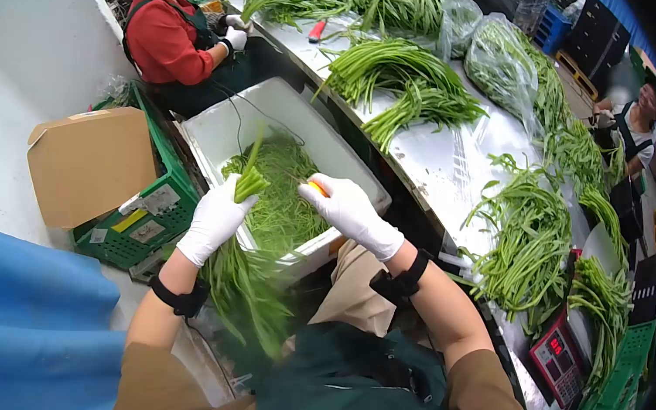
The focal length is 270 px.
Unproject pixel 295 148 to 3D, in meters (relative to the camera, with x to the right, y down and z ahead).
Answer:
(-0.138, -0.251, 1.171)

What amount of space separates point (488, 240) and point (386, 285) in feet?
1.010

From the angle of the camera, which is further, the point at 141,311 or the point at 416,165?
the point at 416,165

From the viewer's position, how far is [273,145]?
1.191 metres

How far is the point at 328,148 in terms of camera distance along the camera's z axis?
2.976 ft

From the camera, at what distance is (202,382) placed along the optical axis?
800mm

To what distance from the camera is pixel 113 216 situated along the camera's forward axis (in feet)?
1.815

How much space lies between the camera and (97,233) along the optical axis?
53.9 cm

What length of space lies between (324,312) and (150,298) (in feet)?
1.151

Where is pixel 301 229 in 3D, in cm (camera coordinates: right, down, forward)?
(-10.0, 9.2, 101.9)

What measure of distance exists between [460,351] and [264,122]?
109.0 centimetres

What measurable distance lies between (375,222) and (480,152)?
454 mm

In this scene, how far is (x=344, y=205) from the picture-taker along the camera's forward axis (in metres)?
0.382

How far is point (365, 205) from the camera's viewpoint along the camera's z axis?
0.396m

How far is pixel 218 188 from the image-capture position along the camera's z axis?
1.288 feet

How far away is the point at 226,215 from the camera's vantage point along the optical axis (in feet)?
1.206

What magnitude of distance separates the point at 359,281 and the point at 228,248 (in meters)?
0.272

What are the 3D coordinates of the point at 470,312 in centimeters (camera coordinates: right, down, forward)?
(20.9, 14.5, 32.1)

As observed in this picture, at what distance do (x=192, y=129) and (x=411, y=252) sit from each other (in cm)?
84.9
